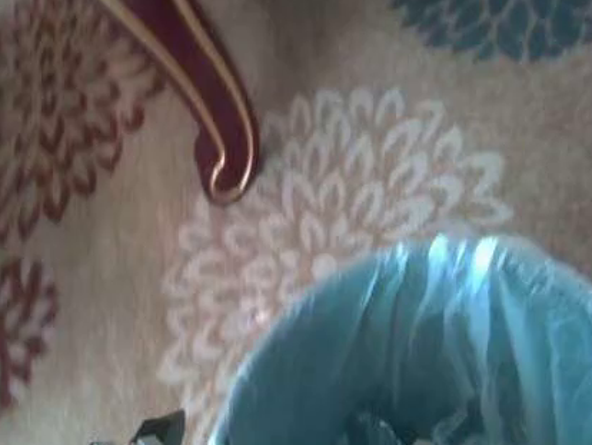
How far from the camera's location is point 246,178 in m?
0.648

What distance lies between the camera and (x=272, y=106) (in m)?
0.694

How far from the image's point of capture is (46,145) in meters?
0.789

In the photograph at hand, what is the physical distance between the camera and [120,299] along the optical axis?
1.996ft

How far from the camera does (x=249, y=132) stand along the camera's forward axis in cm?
65.1

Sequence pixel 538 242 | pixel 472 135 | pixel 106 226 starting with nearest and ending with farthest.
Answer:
pixel 538 242 < pixel 472 135 < pixel 106 226

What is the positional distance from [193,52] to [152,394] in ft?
1.027

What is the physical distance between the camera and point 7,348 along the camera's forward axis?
0.619m

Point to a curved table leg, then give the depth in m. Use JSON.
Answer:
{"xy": [218, 113], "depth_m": 0.627}

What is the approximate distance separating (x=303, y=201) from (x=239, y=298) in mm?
126

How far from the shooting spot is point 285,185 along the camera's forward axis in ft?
2.049

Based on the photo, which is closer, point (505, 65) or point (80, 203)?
point (505, 65)

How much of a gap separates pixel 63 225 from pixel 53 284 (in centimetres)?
8.1

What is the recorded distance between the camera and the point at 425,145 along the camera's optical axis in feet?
1.955

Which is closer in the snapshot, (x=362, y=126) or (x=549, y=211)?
(x=549, y=211)

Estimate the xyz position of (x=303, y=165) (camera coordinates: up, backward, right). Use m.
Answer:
(0.056, -0.631, 0.009)

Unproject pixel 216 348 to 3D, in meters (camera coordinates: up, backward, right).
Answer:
(-0.112, -0.542, -0.095)

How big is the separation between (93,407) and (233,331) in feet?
0.629
